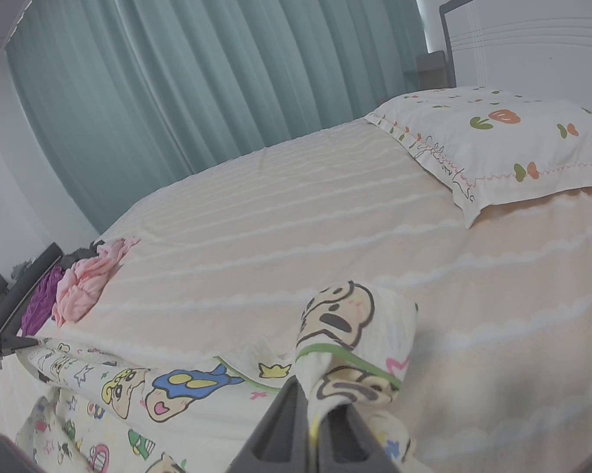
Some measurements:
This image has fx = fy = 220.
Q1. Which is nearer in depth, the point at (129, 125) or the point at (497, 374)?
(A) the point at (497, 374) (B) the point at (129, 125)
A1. (A)

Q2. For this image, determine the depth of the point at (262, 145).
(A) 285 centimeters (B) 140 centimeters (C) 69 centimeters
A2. (B)

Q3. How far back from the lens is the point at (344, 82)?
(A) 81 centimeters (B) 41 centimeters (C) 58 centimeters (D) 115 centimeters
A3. (D)

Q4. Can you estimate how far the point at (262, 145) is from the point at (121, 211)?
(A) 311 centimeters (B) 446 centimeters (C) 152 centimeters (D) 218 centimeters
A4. (C)

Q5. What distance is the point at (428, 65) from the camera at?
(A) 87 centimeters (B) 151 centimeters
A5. (A)

